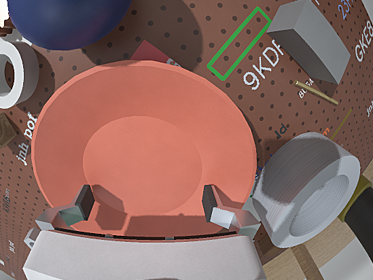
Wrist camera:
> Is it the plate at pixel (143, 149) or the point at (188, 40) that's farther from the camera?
the plate at pixel (143, 149)
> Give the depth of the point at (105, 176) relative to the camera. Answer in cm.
approx. 13.7 cm
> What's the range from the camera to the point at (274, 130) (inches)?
approx. 5.7 in
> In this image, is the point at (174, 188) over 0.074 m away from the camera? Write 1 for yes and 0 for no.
1
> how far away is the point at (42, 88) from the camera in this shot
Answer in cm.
approx. 10.3 cm
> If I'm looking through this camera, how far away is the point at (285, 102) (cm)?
approx. 13.5 cm
